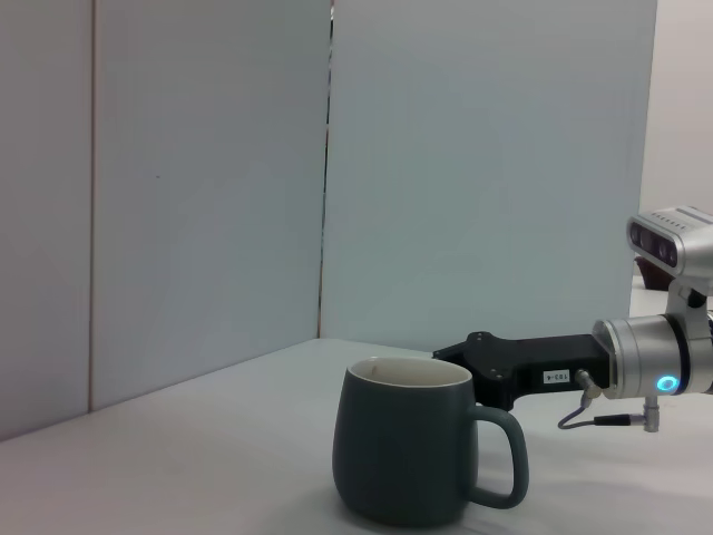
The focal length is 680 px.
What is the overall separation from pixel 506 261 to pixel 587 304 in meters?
0.110

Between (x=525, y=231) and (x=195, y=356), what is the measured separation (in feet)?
1.396

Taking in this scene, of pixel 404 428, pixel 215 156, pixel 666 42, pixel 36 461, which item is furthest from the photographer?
pixel 666 42

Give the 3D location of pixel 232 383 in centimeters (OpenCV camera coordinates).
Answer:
(-12.3, 12.0, 71.5)

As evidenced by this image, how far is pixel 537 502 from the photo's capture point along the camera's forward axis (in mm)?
455

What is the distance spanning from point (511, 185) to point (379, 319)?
0.252 meters

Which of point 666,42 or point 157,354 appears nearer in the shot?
point 157,354

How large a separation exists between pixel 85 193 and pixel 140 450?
21.7 centimetres

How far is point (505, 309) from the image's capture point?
0.867m

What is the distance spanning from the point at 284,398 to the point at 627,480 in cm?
31.9

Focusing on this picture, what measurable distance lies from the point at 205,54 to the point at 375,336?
43.9cm

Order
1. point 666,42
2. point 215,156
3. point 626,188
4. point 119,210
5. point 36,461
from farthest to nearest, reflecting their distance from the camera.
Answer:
point 666,42, point 626,188, point 215,156, point 119,210, point 36,461

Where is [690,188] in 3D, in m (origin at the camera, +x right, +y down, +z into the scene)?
(0.995, -0.238, 2.001)

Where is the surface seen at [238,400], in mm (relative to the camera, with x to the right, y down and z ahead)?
(-106, 126, 657)

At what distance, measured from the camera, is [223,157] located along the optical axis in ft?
2.386

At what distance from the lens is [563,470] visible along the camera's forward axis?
0.512m

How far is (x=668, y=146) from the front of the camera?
6.614 feet

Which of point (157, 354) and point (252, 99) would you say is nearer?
point (157, 354)

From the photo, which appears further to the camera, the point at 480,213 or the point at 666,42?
the point at 666,42

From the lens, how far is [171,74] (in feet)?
2.113

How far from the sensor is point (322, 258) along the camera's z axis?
3.132ft

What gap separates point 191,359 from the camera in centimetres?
71.8

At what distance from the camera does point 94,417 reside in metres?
0.593
